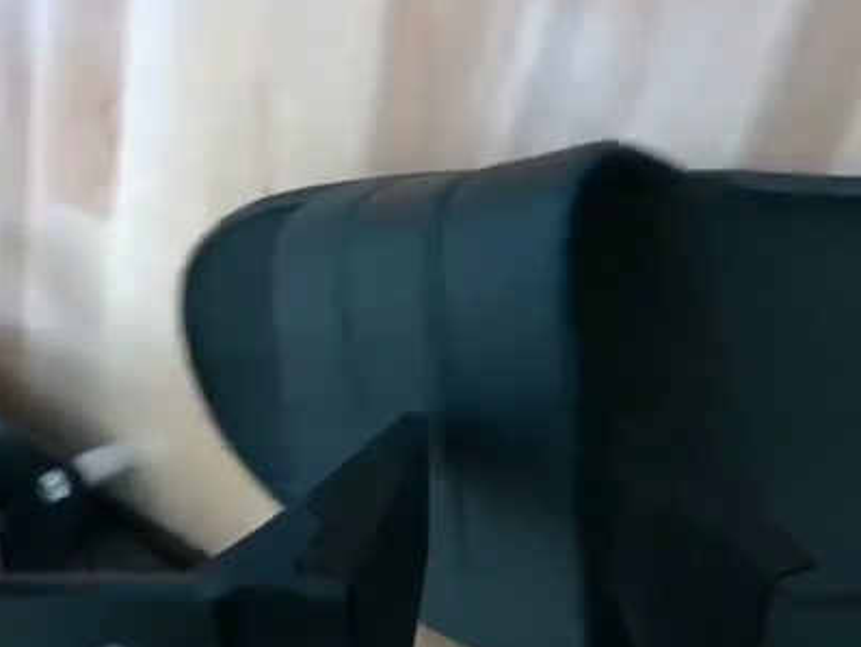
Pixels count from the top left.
the dark strap seen at 621,360 distance along gripper axis: 4.3 centimeters
lateral correction for the dark strap seen at 621,360: right: 2.7 centimeters
